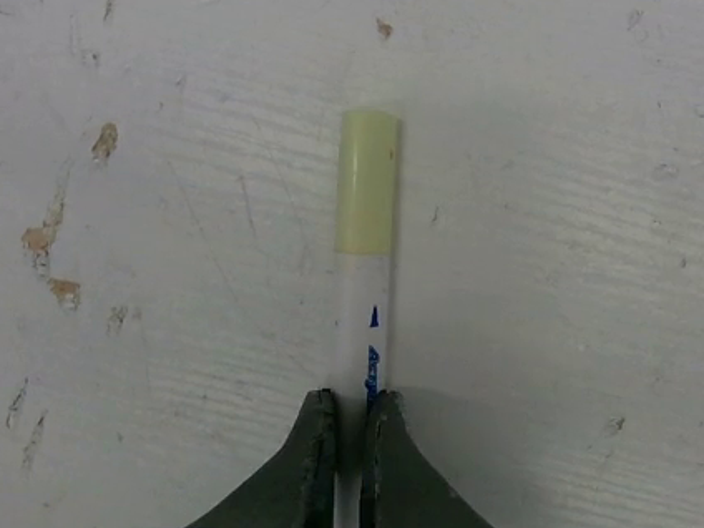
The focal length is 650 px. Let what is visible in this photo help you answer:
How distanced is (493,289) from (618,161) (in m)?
0.038

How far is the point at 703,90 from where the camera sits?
13.1cm

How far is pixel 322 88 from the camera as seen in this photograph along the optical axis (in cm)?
14.8

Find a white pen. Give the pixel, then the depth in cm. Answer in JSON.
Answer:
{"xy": [366, 331], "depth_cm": 14.7}

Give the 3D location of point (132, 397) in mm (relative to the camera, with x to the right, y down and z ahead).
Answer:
(-54, 33, 162)

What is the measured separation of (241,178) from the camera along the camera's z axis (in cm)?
15.3

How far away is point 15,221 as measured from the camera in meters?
0.166

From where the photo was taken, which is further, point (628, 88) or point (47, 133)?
point (47, 133)

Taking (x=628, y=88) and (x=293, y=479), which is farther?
(x=628, y=88)

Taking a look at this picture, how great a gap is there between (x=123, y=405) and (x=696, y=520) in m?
0.138

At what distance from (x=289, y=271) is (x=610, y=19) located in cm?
8.9

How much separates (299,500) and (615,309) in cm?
8.6

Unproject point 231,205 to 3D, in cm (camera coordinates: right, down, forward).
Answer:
(-2.8, -1.3, 15.4)

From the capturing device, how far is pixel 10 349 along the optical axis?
169 millimetres

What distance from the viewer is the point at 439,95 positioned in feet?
0.468

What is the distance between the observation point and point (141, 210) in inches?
6.25

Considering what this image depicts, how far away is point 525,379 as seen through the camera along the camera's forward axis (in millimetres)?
142

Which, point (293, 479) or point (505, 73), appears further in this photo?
point (505, 73)
